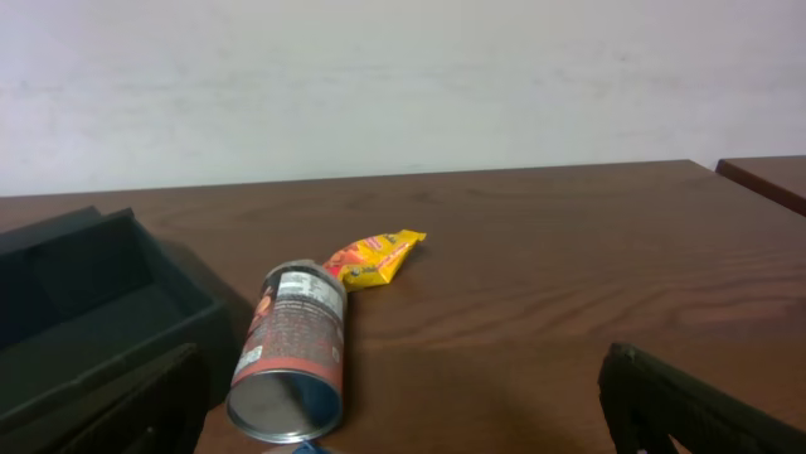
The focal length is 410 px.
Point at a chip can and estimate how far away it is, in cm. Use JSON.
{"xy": [283, 399], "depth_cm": 23.2}
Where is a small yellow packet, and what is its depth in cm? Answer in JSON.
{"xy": [365, 264], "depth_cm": 37.5}
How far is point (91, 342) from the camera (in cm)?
33.0
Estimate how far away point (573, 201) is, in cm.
53.2
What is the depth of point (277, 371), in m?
0.220
